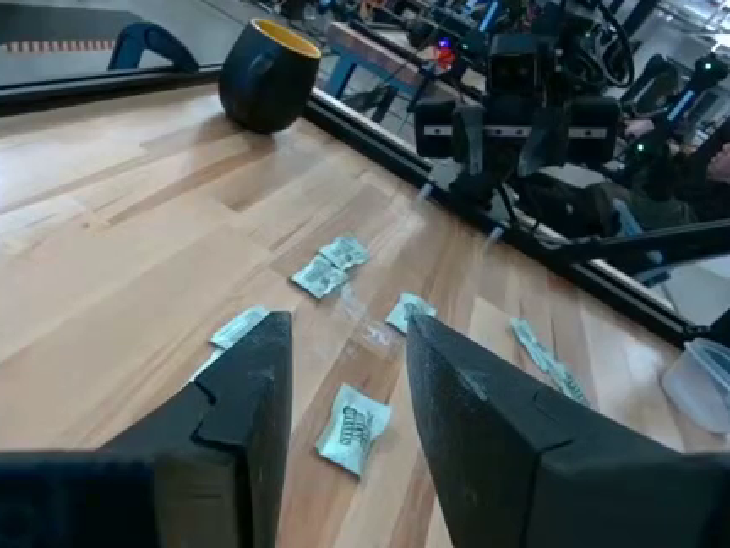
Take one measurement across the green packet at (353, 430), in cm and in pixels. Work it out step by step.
Physical span: about 2.8 cm
Edges: (330, 418), (372, 440)
Apparent span = sqrt((372 - 330)^2 + (440 - 418)^2) = 47 px
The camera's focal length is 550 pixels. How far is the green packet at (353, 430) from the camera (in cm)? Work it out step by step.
Distance from the camera = focal length * physical span / apparent span = 550 * 2.8 / 47 = 32.8 cm
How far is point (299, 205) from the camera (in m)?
0.531
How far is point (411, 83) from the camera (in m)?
1.486
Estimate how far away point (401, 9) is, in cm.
350.6
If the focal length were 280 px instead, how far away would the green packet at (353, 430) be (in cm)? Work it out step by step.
Distance from the camera = focal length * physical span / apparent span = 280 * 2.8 / 47 = 16.7 cm
